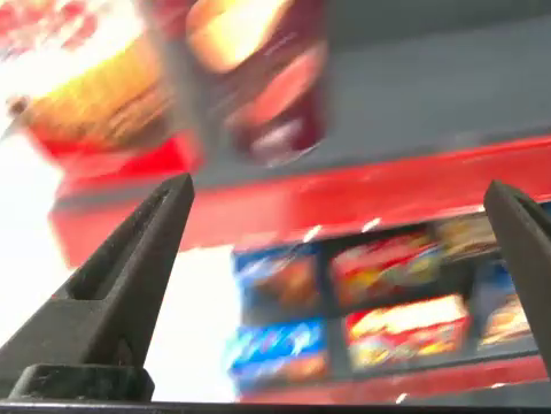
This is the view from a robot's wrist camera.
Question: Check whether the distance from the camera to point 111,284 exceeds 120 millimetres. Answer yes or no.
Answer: No.

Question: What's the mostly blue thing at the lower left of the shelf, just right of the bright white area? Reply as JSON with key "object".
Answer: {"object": "blue snack package"}

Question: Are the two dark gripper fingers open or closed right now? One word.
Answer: Open

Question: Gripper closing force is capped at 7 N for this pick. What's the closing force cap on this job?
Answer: The closing force is capped at 7 N.

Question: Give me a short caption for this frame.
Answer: Blurry wrist view of packaged snacks on display

